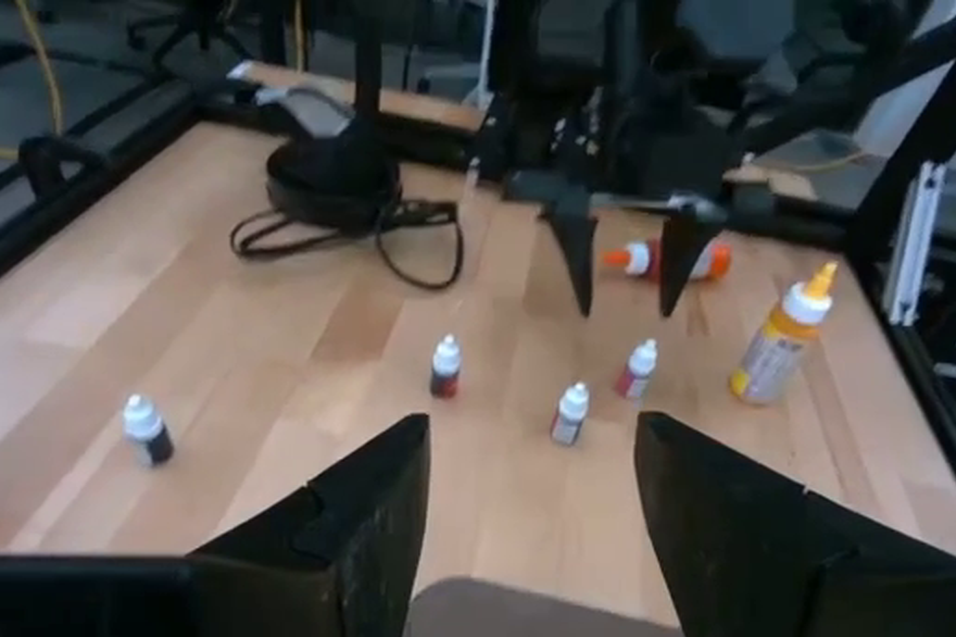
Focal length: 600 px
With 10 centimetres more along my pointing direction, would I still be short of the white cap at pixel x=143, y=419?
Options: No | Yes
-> Yes
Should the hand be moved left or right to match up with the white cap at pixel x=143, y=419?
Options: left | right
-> left
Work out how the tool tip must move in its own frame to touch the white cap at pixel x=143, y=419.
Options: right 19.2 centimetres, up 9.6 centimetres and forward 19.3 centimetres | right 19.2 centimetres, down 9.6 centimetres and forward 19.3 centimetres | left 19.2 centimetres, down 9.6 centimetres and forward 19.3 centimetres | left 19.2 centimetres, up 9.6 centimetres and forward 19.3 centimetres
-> left 19.2 centimetres, down 9.6 centimetres and forward 19.3 centimetres
